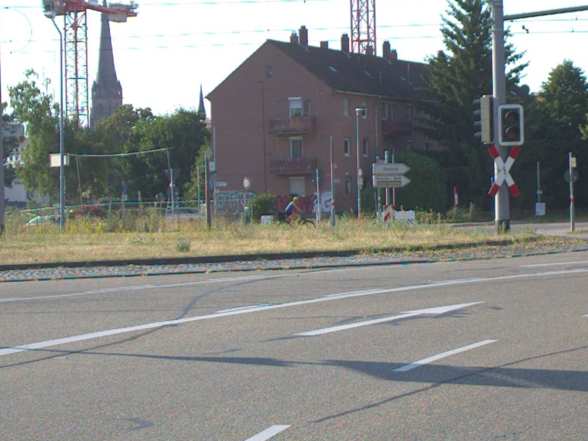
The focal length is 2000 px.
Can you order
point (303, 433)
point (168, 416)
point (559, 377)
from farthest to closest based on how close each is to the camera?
point (559, 377) > point (168, 416) > point (303, 433)

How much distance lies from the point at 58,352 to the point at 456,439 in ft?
23.1

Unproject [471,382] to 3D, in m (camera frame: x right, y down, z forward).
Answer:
(1.38, 1.25, 15.53)

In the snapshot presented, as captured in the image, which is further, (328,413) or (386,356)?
(386,356)

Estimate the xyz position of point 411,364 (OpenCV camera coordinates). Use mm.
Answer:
(1004, 1217, 17055)

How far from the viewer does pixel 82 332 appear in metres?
20.4

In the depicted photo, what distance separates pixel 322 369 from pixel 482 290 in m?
10.5

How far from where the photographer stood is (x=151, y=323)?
21.9 meters

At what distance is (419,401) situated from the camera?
1422cm

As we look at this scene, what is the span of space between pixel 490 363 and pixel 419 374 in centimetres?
109

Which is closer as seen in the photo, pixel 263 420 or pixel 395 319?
pixel 263 420

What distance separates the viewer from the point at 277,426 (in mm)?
12785

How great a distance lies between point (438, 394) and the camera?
1463cm

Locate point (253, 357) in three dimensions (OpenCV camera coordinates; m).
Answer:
(-0.36, 1.21, 17.81)

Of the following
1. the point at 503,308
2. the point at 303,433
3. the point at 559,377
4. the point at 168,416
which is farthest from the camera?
the point at 503,308

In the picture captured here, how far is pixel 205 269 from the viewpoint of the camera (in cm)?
3186

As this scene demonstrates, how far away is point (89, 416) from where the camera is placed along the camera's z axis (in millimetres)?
13532

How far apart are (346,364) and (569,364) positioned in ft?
6.20

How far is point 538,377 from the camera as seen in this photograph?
16.0 m

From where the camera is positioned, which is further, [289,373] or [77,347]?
[77,347]

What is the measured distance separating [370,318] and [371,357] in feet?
15.1

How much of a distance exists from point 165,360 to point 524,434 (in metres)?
5.95

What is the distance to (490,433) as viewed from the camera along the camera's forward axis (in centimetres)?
1236
